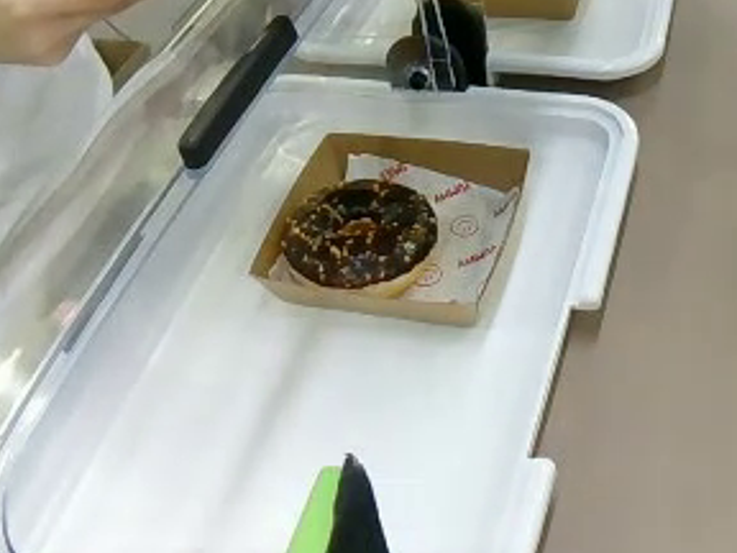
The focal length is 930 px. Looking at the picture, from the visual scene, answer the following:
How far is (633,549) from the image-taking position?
1.370 feet

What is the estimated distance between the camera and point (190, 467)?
19.48 inches

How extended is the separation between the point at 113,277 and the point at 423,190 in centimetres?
28.1

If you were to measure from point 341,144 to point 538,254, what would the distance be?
157mm

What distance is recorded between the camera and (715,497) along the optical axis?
0.43 meters

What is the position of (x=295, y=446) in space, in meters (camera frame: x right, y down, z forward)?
(-0.040, 0.090, 0.491)

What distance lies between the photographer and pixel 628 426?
0.46m

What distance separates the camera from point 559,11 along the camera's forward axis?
0.70 meters

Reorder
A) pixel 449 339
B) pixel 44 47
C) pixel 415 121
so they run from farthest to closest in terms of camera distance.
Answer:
pixel 415 121, pixel 449 339, pixel 44 47

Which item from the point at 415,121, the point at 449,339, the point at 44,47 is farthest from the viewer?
the point at 415,121

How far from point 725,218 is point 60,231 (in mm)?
389

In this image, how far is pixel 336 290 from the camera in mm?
523

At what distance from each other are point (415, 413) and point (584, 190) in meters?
0.18

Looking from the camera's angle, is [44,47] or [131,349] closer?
[44,47]

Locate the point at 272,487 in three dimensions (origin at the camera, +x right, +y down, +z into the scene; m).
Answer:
(-0.052, 0.110, 0.476)

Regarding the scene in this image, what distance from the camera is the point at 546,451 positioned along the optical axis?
463 millimetres

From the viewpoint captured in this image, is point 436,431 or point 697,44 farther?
point 697,44

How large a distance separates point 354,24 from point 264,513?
0.43m

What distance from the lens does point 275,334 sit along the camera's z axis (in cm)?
54.8

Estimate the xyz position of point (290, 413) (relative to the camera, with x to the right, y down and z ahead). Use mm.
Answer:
(-44, 75, 506)

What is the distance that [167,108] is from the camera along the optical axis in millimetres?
401

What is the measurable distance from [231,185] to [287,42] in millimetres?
243

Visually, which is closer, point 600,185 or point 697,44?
point 600,185
